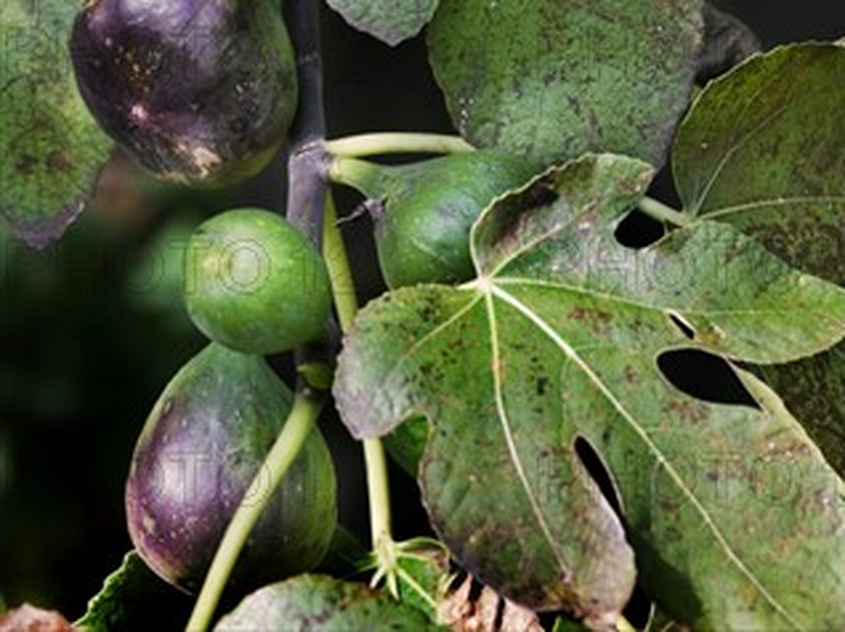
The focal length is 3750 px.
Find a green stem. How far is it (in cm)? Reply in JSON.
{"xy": [346, 319], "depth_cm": 69.4}
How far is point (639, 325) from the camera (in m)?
0.672
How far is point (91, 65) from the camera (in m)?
0.696
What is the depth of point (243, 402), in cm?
67.8
